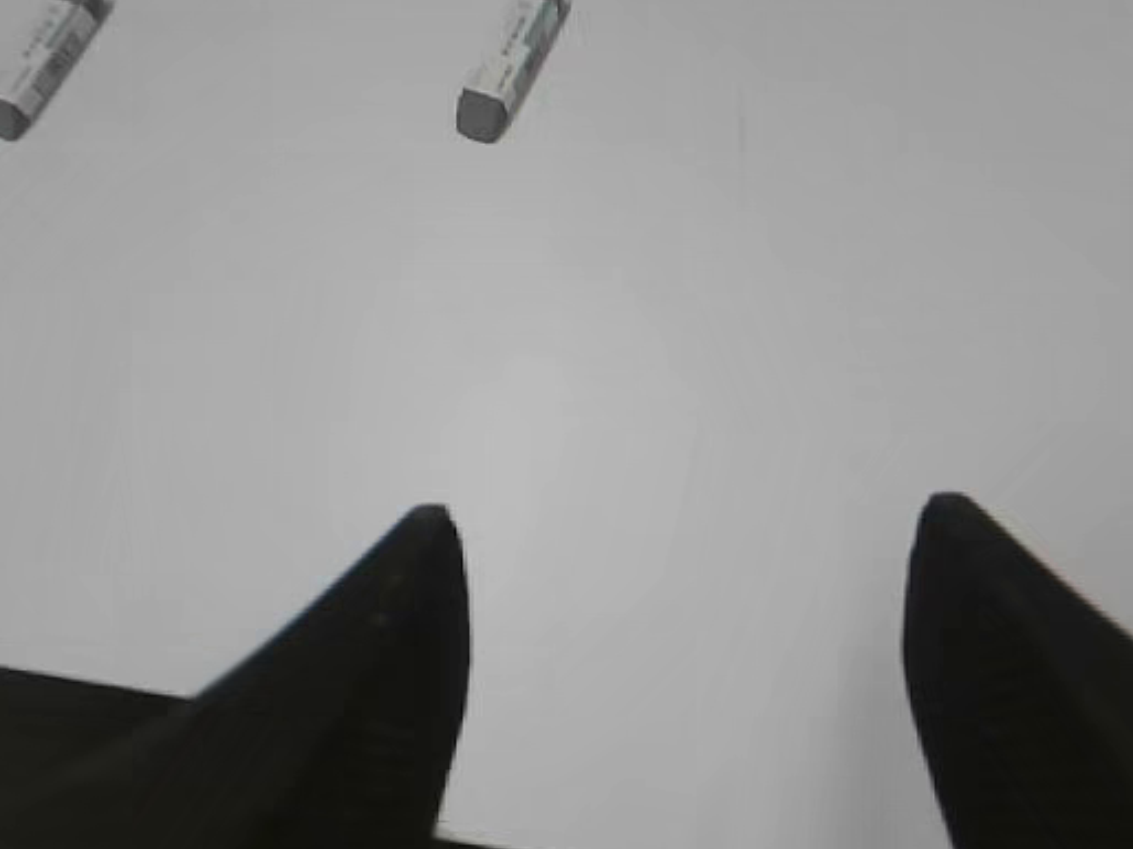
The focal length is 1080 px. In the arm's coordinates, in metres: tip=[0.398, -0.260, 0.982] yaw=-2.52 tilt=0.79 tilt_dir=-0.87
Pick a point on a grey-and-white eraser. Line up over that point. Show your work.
Grey-and-white eraser: pixel (499, 84)
Where the gripper would land: (736, 694)
Gap right in the image ~ -0.076 m
Gap up in the image ~ 0.201 m
Image right, in the arm's axes = (cos(yaw), sin(yaw)) = (cos(-2.52), sin(-2.52)) = (-0.813, -0.582)
Image up, in the arm's axes = (-sin(yaw), cos(yaw)) = (0.582, -0.813)
Move = gap right * image right + gap up * image up = -0.076 * (-0.813, -0.582) + 0.201 * (0.582, -0.813) = (0.179, -0.119) m
Goal = tip + move = (0.398, -0.260) + (0.179, -0.119) = (0.577, -0.379) m
Distance to move = sqrt(0.179**2 + (-0.119)**2) = 0.215 m
Lined up before the move (within 0.02 m)? 0.215 >= 0.02, so no
